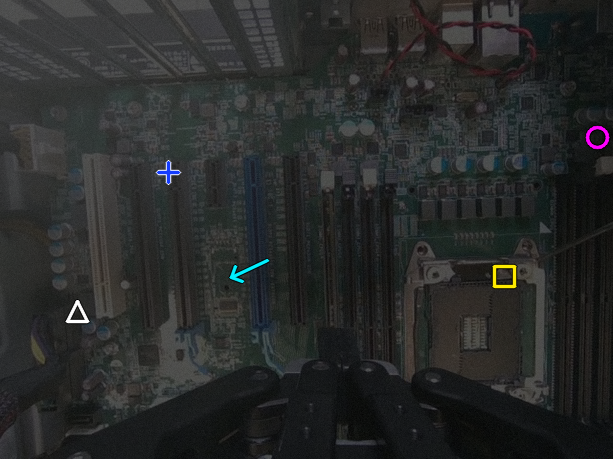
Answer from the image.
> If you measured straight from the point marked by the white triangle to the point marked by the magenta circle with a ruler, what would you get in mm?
Best guess: 297 mm.
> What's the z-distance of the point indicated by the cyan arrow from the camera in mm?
It's 210 mm away.
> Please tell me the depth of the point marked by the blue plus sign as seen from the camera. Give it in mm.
About 199 mm.
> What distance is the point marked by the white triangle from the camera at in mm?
Around 206 mm.
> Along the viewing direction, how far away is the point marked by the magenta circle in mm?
Somewhere near 198 mm.
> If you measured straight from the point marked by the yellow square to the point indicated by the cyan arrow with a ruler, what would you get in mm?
Close to 150 mm.
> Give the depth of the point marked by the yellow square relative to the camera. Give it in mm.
That's 204 mm.
